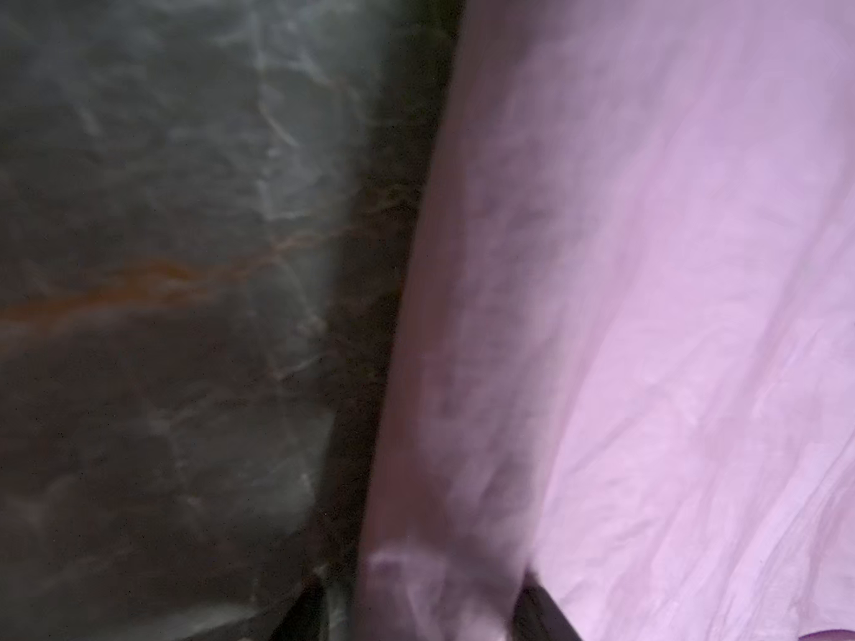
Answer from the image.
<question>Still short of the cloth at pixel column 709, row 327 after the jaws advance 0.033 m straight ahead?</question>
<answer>no</answer>
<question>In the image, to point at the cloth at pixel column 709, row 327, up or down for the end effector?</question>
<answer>up</answer>
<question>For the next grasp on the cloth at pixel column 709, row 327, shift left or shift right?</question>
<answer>right</answer>
